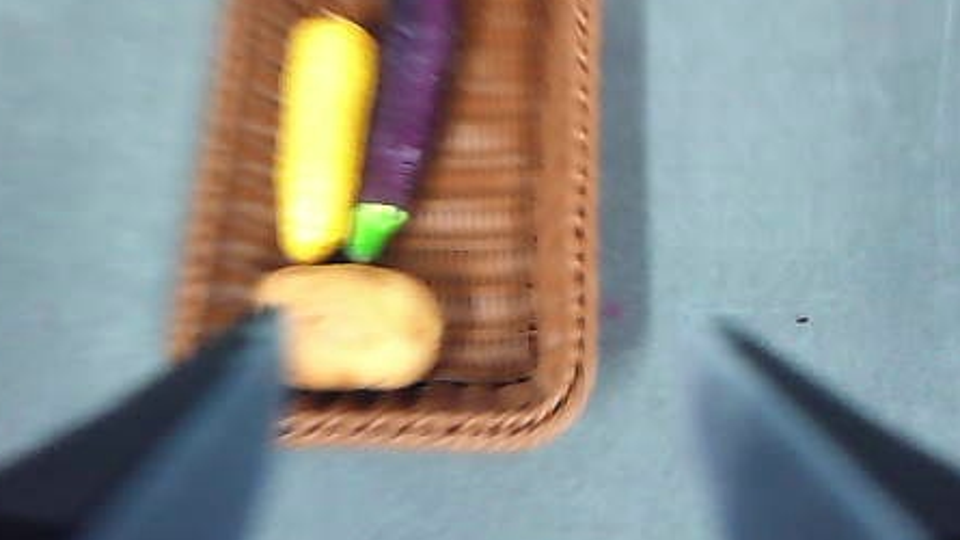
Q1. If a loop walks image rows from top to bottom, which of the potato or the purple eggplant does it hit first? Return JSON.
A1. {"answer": "the purple eggplant"}

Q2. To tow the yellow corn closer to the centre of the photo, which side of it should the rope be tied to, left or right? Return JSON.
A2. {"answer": "right"}

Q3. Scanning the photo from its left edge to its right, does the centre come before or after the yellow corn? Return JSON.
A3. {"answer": "after"}

